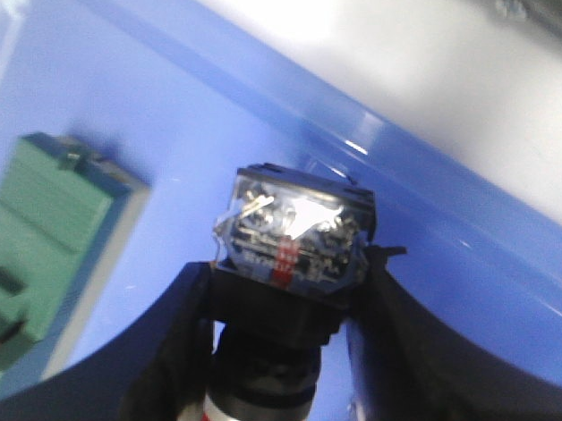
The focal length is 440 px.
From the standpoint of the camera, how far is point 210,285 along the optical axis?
11.2cm

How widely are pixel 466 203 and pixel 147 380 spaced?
0.381 ft

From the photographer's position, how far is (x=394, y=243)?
16.5 centimetres

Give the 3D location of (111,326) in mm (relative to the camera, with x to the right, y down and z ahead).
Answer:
(-79, 54, 208)

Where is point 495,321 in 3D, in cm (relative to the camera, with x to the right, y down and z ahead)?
(7.8, 4.0, 16.3)

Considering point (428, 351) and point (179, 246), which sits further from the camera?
point (179, 246)

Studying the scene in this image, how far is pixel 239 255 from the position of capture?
0.358 feet

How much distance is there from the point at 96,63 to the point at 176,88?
3.7 centimetres

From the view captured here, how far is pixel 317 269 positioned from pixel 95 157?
4.42 inches

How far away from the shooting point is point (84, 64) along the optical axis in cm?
17.9

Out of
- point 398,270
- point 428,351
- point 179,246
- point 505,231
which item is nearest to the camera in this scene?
point 428,351

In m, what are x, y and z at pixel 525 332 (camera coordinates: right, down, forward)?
(0.088, 0.044, 0.161)

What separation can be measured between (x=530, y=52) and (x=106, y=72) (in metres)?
0.157

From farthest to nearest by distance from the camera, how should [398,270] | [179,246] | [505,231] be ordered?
[179,246] → [398,270] → [505,231]

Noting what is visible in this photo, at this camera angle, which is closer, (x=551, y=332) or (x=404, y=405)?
(x=404, y=405)

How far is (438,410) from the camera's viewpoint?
0.062m

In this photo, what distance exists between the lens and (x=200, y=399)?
10.9cm

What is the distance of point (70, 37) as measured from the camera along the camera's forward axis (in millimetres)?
177

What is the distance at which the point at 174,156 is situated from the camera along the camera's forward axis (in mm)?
178

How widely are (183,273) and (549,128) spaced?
129 mm

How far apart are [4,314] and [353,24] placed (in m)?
0.172

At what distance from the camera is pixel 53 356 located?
0.203 meters
